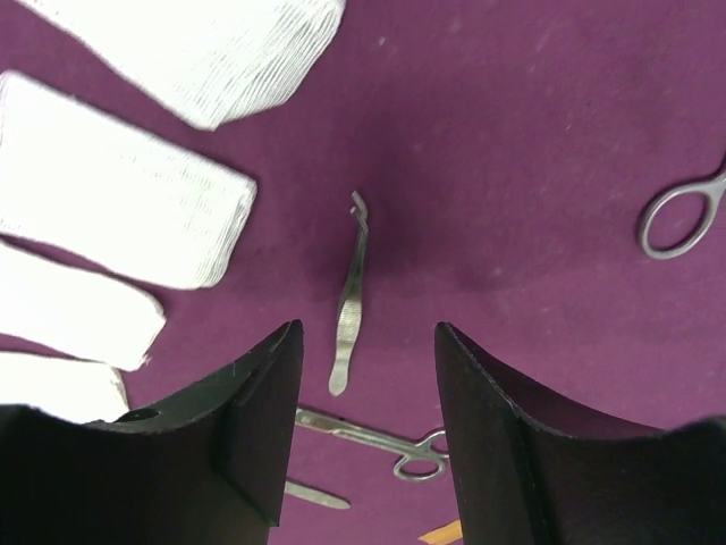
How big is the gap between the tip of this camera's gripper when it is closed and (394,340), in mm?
28

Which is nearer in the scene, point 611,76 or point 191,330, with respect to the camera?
point 611,76

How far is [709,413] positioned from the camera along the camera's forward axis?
0.222 m

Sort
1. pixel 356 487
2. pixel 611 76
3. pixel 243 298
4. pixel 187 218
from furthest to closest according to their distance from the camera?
pixel 356 487 > pixel 243 298 > pixel 187 218 > pixel 611 76

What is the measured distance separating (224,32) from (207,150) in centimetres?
3.1

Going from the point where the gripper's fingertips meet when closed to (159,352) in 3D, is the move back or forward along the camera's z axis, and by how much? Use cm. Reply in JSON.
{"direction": "forward", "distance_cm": 2.4}

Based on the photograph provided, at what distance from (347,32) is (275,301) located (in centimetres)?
9.0

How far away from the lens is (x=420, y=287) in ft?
0.521

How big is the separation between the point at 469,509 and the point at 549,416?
42mm

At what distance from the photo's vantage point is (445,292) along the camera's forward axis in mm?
161

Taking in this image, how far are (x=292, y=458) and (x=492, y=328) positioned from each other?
0.127 m

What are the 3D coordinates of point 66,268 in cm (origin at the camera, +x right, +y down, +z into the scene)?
(-10.1, -0.4, 14.6)

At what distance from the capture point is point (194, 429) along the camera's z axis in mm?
63

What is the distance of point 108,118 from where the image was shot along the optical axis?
0.116 metres

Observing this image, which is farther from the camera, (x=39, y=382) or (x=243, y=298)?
(x=39, y=382)

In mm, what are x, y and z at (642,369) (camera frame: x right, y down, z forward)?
(120, 40, 195)

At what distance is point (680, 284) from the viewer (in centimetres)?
16.4

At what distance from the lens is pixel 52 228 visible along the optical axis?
0.136 metres

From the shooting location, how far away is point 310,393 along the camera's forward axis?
0.639 ft

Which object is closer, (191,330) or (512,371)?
(512,371)

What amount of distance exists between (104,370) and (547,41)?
19.2 cm

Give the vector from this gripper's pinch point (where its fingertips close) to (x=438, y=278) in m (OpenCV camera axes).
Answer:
(0.025, -0.018, 0.007)

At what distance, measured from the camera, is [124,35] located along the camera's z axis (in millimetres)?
104

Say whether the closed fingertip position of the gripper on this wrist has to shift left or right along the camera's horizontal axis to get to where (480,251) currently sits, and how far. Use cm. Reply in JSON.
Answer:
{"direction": "right", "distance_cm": 3.8}

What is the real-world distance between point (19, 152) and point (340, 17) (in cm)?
9.5

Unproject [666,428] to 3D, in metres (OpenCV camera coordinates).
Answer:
(0.152, 0.077, 0.228)

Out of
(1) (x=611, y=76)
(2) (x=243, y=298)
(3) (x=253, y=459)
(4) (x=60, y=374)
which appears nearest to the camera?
(3) (x=253, y=459)
